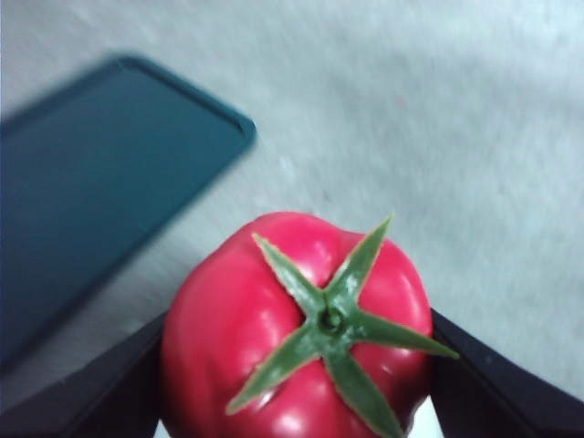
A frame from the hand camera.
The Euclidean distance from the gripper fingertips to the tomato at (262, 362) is 4.3 cm.
